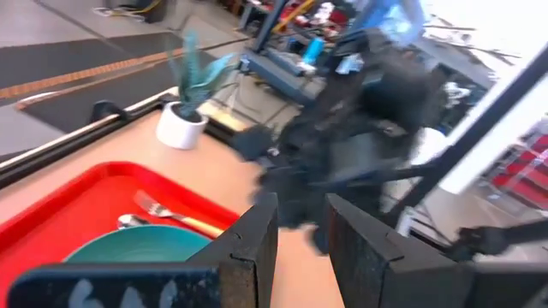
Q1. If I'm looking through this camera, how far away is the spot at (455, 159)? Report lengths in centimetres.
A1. ~68.7 centimeters

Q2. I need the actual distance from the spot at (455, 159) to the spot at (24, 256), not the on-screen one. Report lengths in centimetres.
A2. ~85.3 centimeters

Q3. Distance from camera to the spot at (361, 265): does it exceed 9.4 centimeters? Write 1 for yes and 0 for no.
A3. 0

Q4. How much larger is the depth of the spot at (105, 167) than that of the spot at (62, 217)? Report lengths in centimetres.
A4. ~9.9 centimeters

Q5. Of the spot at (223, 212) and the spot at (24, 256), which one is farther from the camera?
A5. The spot at (223, 212)

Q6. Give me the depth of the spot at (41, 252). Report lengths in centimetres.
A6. ~37.0 centimeters

